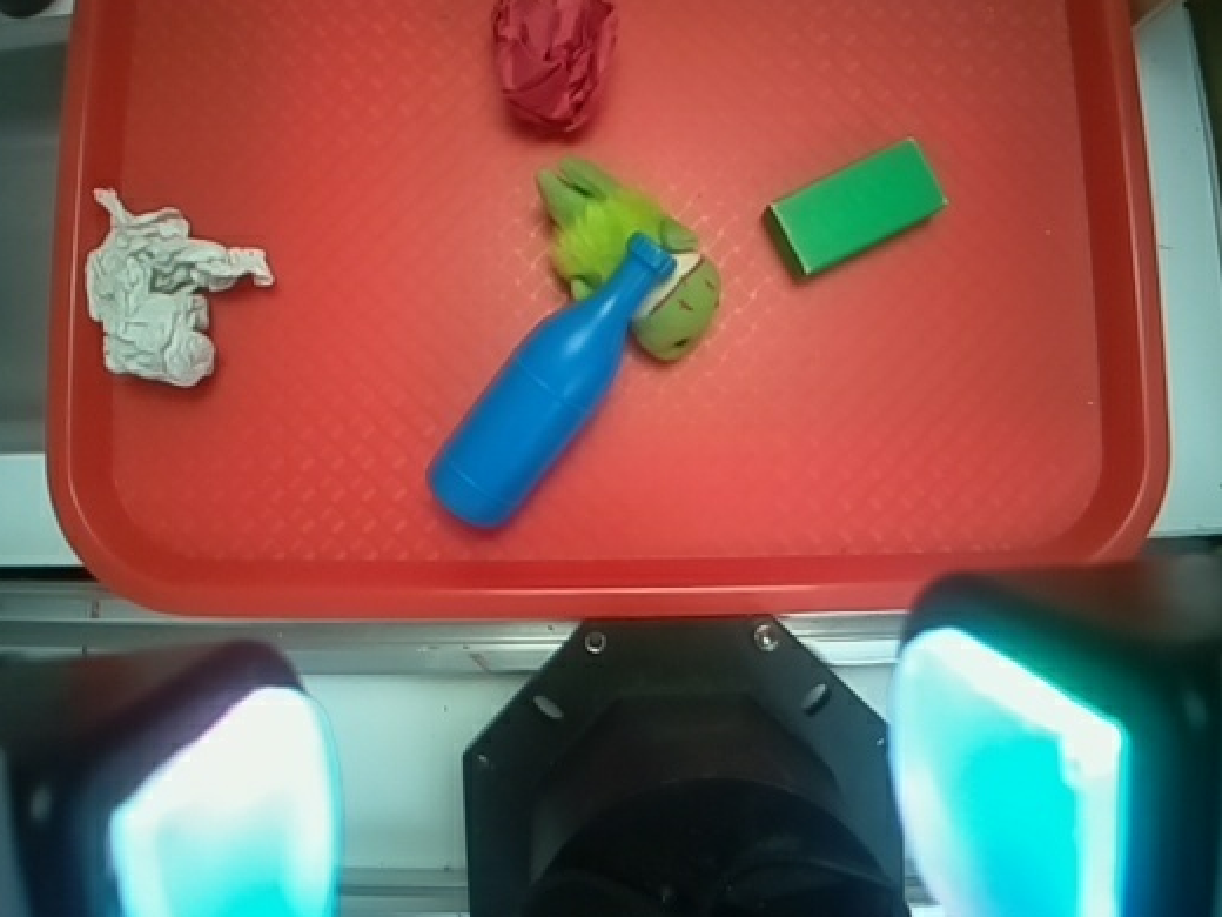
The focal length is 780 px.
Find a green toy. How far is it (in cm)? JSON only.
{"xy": [626, 250], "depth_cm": 24.6}
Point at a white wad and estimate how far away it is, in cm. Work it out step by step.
Location: (153, 290)
Edges: (140, 376), (187, 223)
Apparent span = sqrt((187 - 140)^2 + (376 - 223)^2) = 160 px
Real span: about 5.6 cm
Depth = focal length * real span / apparent span = 780 * 5.6 / 160 = 27.3 cm
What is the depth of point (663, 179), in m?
0.288
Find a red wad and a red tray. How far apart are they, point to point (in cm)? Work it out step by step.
Red wad: at (553, 52), depth: about 25.3 cm
Red tray: at (121, 523), depth: about 27.0 cm
Offset in the image plane: about 22.3 cm
Depth offset = 27.0 - 25.3 = 1.7 cm
Total distance = sqrt(offset in the image plane^2 + depth offset^2) = sqrt(22.3^2 + 1.7^2) = 22.4 cm
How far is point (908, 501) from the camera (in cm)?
28.5
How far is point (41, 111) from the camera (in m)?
0.283
